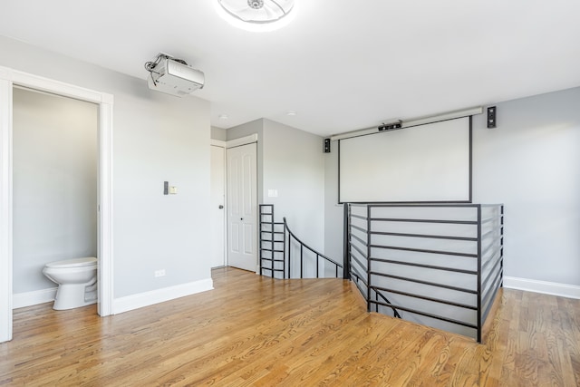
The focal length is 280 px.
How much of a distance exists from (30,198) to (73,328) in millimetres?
1614

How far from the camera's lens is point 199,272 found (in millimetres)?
3445

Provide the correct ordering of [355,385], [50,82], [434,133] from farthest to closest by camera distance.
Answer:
[434,133] > [50,82] > [355,385]

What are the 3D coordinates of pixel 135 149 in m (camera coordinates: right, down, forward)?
(-1.62, -0.47, 2.90)

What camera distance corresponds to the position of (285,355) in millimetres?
1989

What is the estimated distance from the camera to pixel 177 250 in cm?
323

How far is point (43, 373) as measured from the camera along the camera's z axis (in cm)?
178

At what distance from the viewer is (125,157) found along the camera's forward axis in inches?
111

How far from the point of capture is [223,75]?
289cm

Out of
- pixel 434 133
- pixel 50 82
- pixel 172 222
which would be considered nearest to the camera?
pixel 50 82

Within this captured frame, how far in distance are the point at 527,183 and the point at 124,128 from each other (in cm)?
474

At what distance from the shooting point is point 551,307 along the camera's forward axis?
2863 mm

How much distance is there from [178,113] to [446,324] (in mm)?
4476

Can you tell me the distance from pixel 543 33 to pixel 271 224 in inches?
139

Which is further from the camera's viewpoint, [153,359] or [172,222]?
[172,222]

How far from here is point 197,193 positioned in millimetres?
3447

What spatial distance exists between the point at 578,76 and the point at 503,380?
3.19 meters

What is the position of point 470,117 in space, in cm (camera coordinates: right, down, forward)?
(252, -106, 385)

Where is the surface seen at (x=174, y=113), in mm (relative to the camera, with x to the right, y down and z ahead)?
(-1347, -930, 3223)

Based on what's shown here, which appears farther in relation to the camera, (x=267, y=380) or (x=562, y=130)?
(x=562, y=130)

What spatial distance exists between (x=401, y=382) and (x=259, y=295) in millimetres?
1932

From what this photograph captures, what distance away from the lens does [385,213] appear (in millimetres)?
4785

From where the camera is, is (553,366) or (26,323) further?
(26,323)
